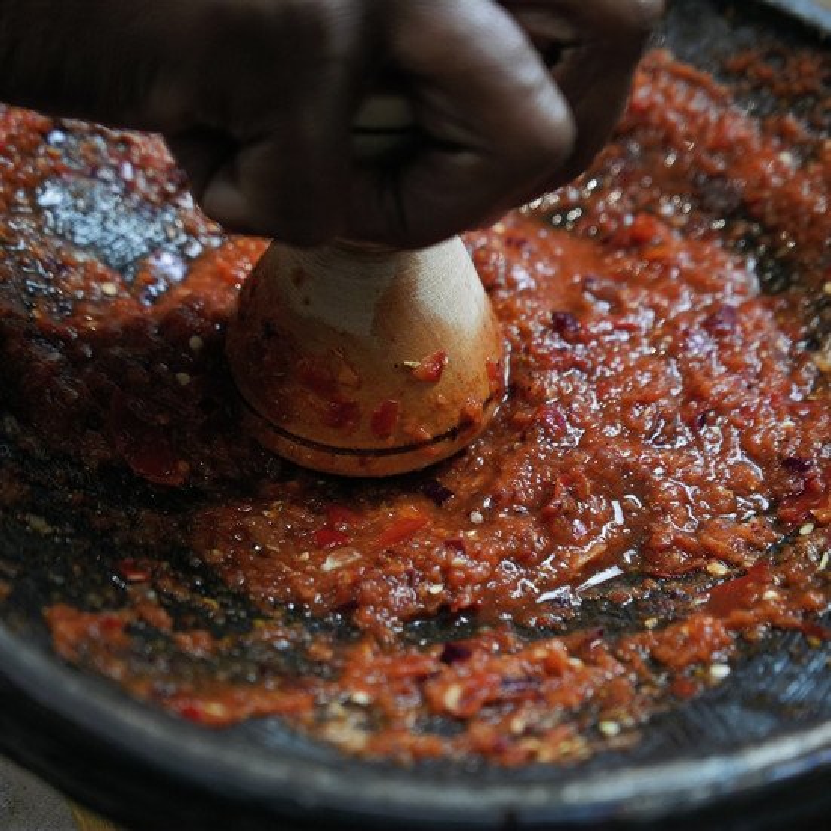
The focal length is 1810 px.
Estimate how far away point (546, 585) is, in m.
0.428
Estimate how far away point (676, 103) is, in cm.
53.5
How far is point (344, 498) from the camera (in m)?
0.445
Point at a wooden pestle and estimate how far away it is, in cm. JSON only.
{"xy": [367, 344], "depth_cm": 42.9}
